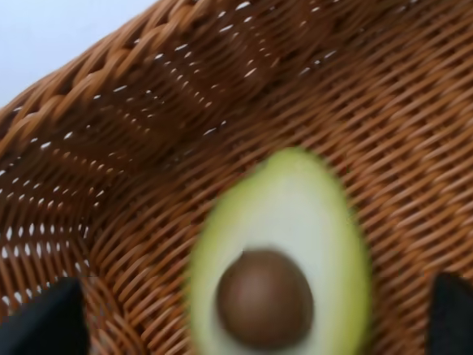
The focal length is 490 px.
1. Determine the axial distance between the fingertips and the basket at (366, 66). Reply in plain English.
0.112 m in the pointing direction.
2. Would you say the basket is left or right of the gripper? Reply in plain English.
Right for the basket.
